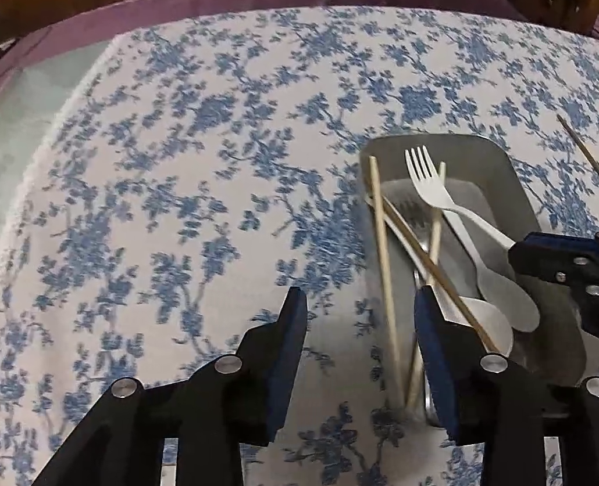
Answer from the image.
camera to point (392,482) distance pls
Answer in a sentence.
Point (392,482) is at a depth of 7.3 inches.
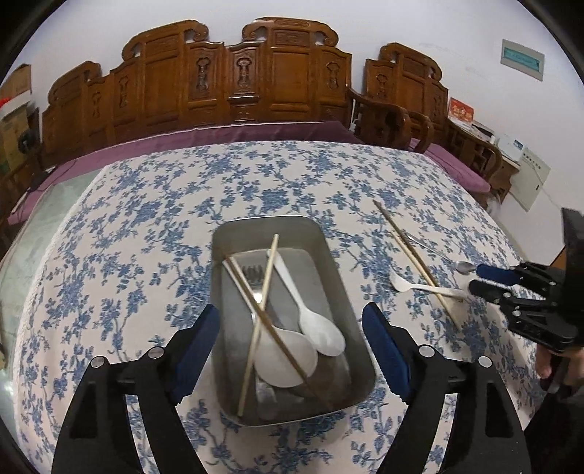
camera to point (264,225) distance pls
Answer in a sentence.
Point (264,225) is at a depth of 10.4 inches.
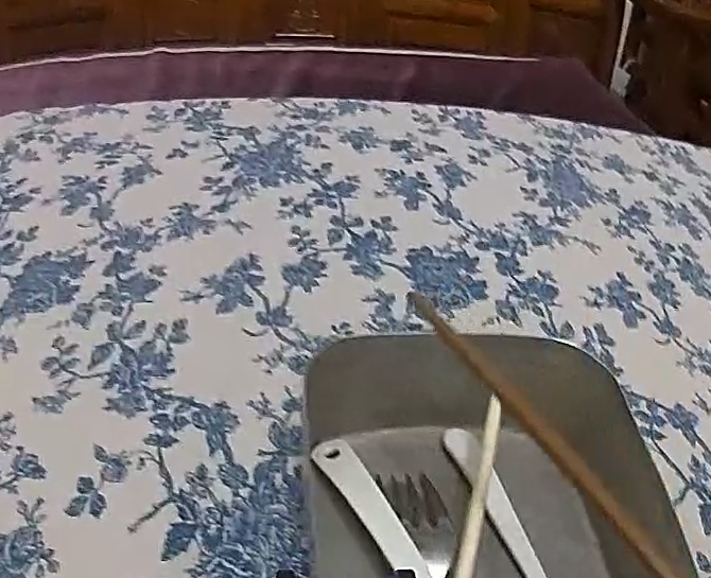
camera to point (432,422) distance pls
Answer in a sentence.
Point (432,422) is at a depth of 10.8 inches.
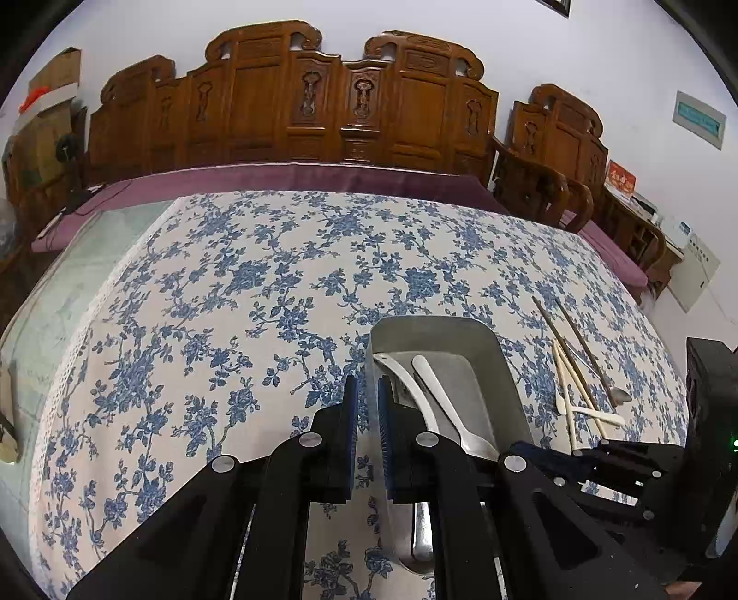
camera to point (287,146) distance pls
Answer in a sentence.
Point (287,146) is at a depth of 39.1 inches.
